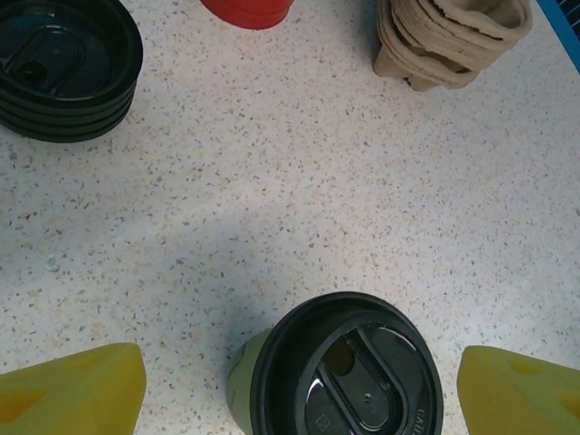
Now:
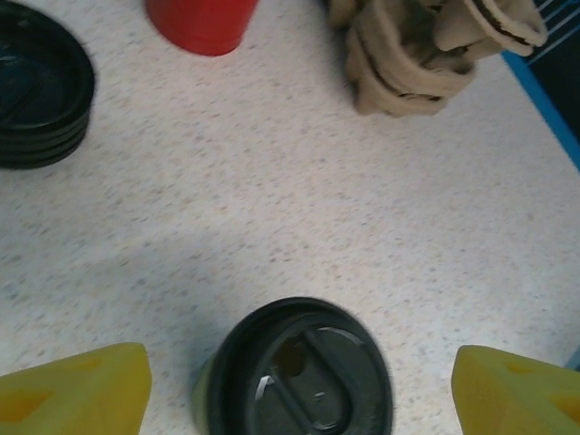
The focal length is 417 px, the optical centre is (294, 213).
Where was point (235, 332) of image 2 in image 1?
[283, 326]
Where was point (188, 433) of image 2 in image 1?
[222, 415]
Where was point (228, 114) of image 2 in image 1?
[270, 91]
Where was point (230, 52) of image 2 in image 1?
[275, 26]
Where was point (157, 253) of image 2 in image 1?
[196, 233]
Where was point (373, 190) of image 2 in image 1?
[416, 177]
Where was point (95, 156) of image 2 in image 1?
[137, 131]
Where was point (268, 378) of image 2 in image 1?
[318, 377]
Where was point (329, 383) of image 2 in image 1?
[378, 384]
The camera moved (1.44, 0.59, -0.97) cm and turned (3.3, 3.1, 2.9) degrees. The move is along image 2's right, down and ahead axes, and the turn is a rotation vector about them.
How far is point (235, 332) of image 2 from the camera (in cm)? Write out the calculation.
In image 1: (283, 326)
Lens distortion: small
With the camera's turn undone = (283, 326) rotated by (-3.3, -3.1, -2.9) degrees = (266, 354)
Disparity in x = 266 - 235 = 31 px
Pixels from centre = 266 - 294 = -28 px
Depth = (focal length * move right - pixels from centre * move ahead) / disparity = (417 * 1.44 - (-28) * (-0.97)) / 31 = (600.48 - 27.16) / 31 = 573.32 / 31 = 18.5 cm
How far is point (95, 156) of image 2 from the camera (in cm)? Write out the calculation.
In image 1: (137, 131)
Lens distortion: small
With the camera's turn undone = (137, 131) rotated by (-3.3, -3.1, -2.9) degrees = (109, 163)
Disparity in x = 109 - 95 = 14 px
Pixels from centre = 109 - 294 = -185 px
Depth = (focal length * move right - pixels from centre * move ahead) / disparity = (417 * 1.44 - (-185) * (-0.97)) / 14 = (600.48 - 179.45) / 14 = 421.03 / 14 = 30.1 cm
